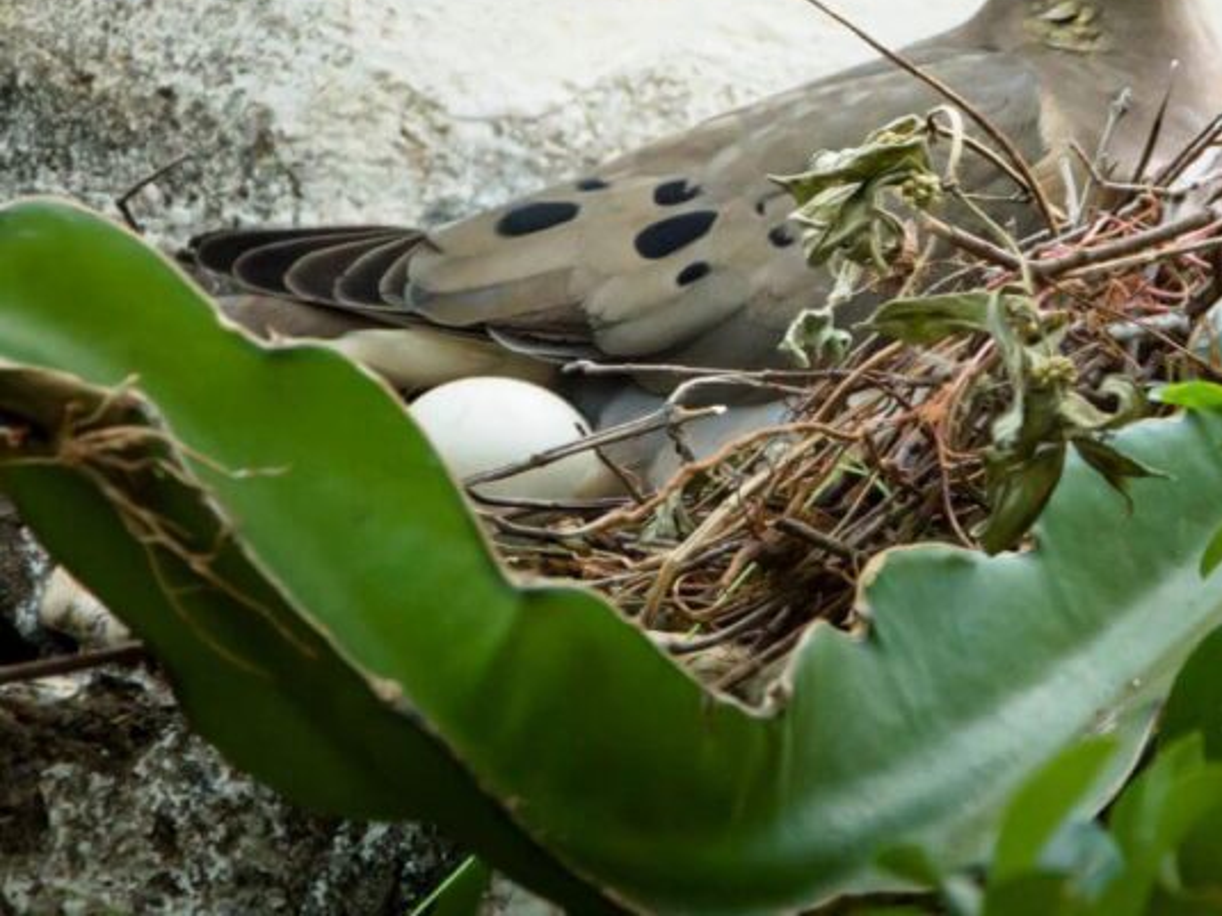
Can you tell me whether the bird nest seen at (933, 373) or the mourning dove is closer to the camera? The bird nest
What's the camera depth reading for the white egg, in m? 0.859 meters
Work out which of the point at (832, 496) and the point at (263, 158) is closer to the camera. The point at (832, 496)
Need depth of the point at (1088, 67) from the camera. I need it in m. 1.007 meters
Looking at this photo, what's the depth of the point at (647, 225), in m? 0.922 meters
